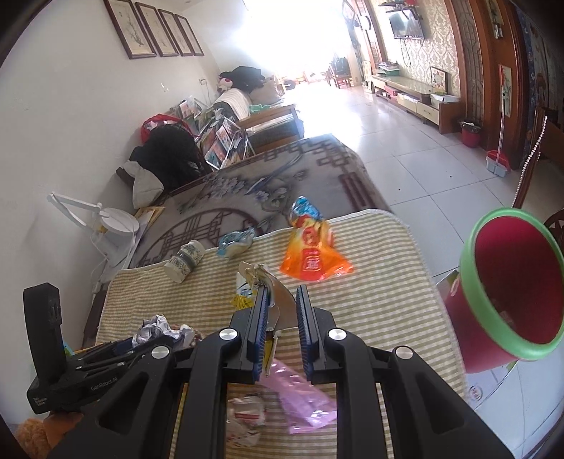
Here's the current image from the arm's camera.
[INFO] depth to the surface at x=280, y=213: 475 millimeters
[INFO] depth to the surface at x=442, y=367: 173 millimeters
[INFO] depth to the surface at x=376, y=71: 2773 millimeters
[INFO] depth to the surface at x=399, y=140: 1901 millimeters
